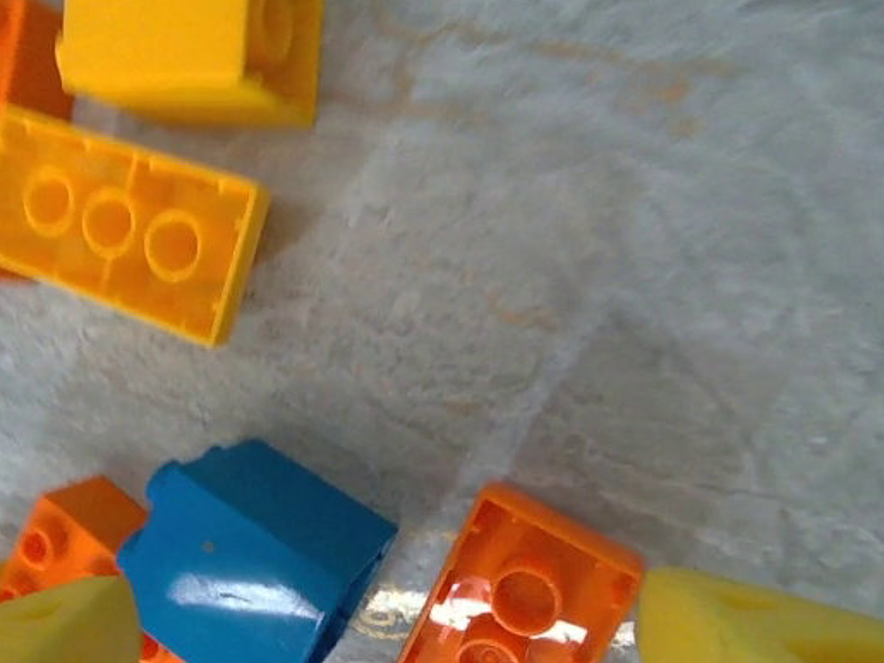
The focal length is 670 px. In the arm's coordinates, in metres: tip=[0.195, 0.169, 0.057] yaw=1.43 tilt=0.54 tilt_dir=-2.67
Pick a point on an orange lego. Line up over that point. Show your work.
Orange lego: pixel (532, 598)
Where the gripper would land: (448, 533)
Offset right in the image ≈ 0.015 m
Offset up in the image ≈ -0.011 m
Image right, in the arm's axes = (cos(yaw), sin(yaw)) = (cos(1.43), sin(1.43)) = (0.140, 0.990)
Image up, in the arm's axes = (-sin(yaw), cos(yaw)) = (-0.990, 0.140)
Move = offset right * image right + offset up * image up = 0.015 * (0.140, 0.990) + (-0.011) * (-0.990, 0.140) = (0.013, 0.013) m
Target = tip + move = (0.195, 0.169) + (0.013, 0.013) = (0.208, 0.182) m
Distance to move = sqrt(0.013^2 + 0.013^2) = 0.018 m
Lined up before moving (within 0.02 m)? 0.018 < 0.02, so yes
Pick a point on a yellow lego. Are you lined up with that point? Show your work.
Yellow lego: pixel (184, 28)
Where the gripper would land: (448, 533)
Offset right in the image ≈ -0.039 m
Offset up in the image ≈ 0.092 m
Image right, in the arm's axes = (cos(yaw), sin(yaw)) = (cos(1.43), sin(1.43)) = (0.140, 0.990)
Image up, in the arm's axes = (-sin(yaw), cos(yaw)) = (-0.990, 0.140)
Move = offset right * image right + offset up * image up = -0.039 * (0.140, 0.990) + 0.092 * (-0.990, 0.140) = (-0.097, -0.026) m
Target = tip + move = (0.195, 0.169) + (-0.097, -0.026) = (0.098, 0.143) m
Distance to move = sqrt((-0.097)^2 + (-0.026)^2) = 0.100 m
Lined up (within 0.02 m)? 0.100 >= 0.02, so no
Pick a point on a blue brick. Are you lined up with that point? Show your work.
Blue brick: pixel (249, 565)
Where the gripper would land: (448, 533)
Offset right in the image ≈ -0.030 m
Offset up in the image ≈ -0.001 m
Image right, in the arm's axes = (cos(yaw), sin(yaw)) = (cos(1.43), sin(1.43)) = (0.140, 0.990)
Image up, in the arm's axes = (-sin(yaw), cos(yaw)) = (-0.990, 0.140)
Move = offset right * image right + offset up * image up = -0.030 * (0.140, 0.990) + (-0.001) * (-0.990, 0.140) = (-0.003, -0.030) m
Target = tip + move = (0.195, 0.169) + (-0.003, -0.030) = (0.192, 0.139) m
Distance to move = sqrt((-0.003)^2 + (-0.030)^2) = 0.030 m
Lined up (within 0.02 m)? 0.030 >= 0.02, so no
